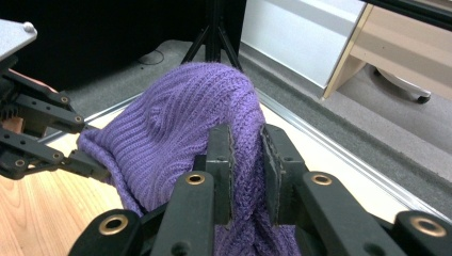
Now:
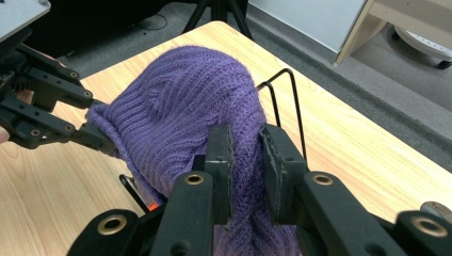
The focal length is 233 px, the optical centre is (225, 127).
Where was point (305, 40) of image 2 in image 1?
[294, 75]
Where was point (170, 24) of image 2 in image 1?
[166, 59]
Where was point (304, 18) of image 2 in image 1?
[292, 56]
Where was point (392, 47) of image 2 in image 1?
[375, 83]
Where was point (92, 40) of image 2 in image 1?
[91, 74]
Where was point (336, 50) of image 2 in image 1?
[322, 86]
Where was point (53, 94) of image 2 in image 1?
moved
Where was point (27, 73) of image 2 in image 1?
moved
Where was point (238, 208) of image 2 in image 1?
moved
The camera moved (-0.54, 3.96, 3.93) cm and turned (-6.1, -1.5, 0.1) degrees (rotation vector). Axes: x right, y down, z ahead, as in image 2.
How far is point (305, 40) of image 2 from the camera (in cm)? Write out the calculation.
Same point in image 1: (294, 75)
Lens distortion: small
Corrected for the turn = (294, 75) rotated by (6.1, 1.5, -0.1) degrees = (303, 48)
Disparity in y = 48 - 40 = 8 px, too small to triangulate
Estimated depth ~ 144.3 cm
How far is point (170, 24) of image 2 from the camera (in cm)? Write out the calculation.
Same point in image 1: (166, 59)
Lens distortion: small
Corrected for the turn = (166, 59) rotated by (6.1, 1.5, -0.1) degrees = (170, 32)
Disparity in y = 32 - 24 = 8 px, too small to triangulate
Estimated depth ~ 160.4 cm
